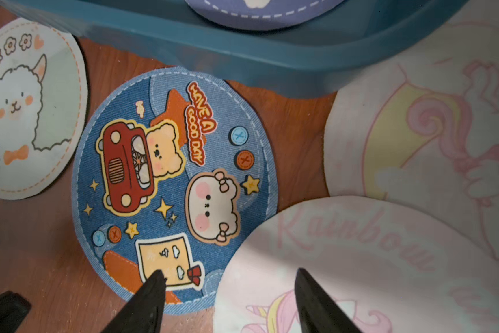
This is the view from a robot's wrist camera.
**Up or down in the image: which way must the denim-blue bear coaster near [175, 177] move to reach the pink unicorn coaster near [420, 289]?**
down

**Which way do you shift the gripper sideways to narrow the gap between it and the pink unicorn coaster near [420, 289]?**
right

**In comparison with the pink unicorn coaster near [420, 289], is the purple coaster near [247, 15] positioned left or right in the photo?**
left

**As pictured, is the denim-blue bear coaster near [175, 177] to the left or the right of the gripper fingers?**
left

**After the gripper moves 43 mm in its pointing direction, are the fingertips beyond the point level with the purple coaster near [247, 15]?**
no

